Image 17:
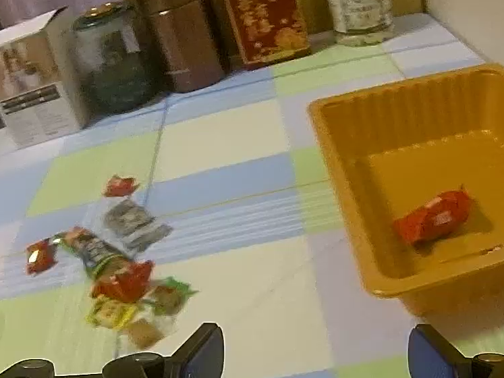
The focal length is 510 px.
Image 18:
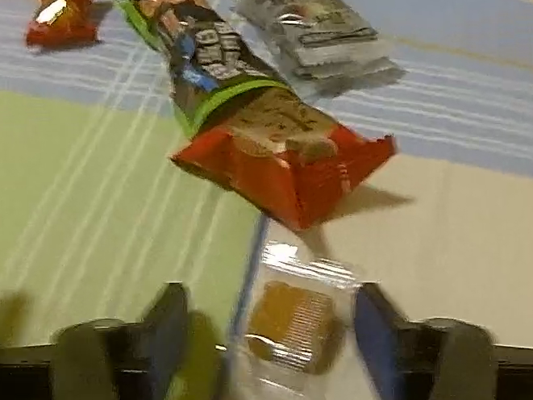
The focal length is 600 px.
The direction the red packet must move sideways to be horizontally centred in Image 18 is right.
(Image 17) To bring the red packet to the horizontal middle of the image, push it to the left.
